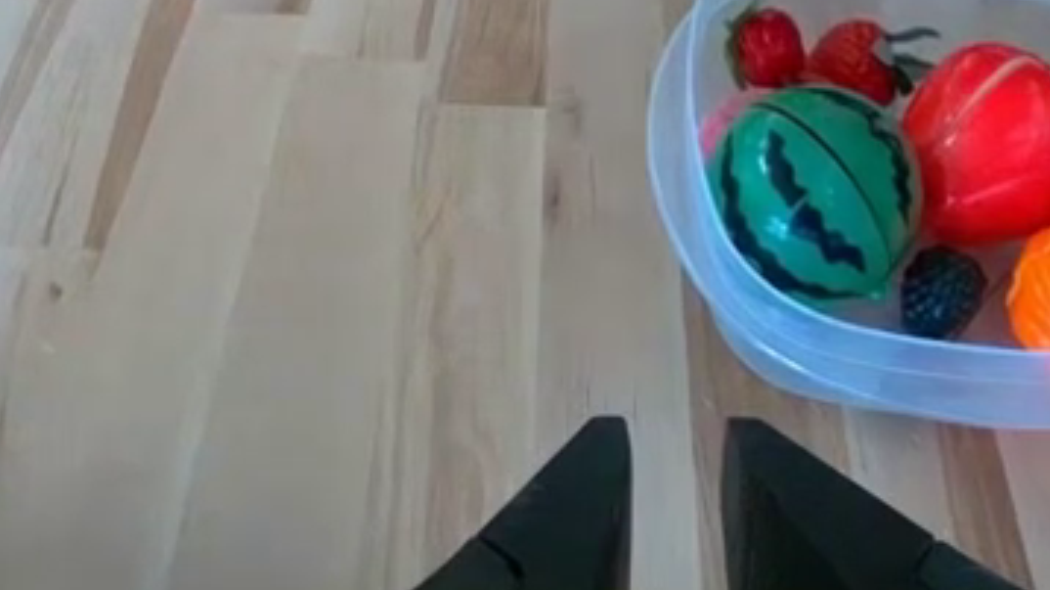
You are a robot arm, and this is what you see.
Query: For the quickest grab of the dark berry, should the gripper parked at the right or left edge of the picture be used?
Result: right
Query: In a list sorted by decreasing x-coordinate, would an object exactly at the image centre come before or after the dark berry?
Result: after
